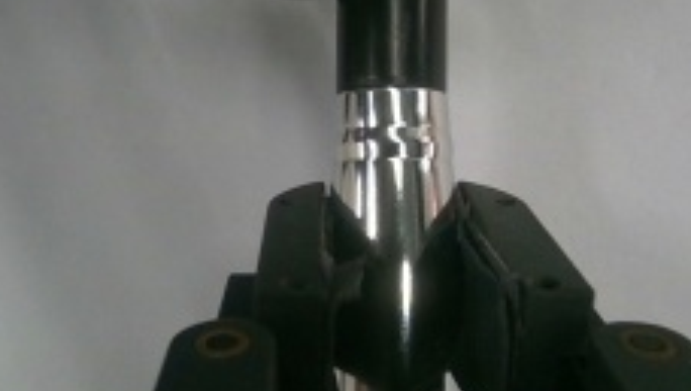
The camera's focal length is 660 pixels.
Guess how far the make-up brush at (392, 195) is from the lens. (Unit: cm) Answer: 9.1 cm
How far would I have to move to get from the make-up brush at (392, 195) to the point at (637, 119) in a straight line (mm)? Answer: 76 mm
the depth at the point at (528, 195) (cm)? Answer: 14.3 cm
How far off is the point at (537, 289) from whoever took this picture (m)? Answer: 0.074 m
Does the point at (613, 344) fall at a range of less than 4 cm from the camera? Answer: No
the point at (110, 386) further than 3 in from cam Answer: Yes
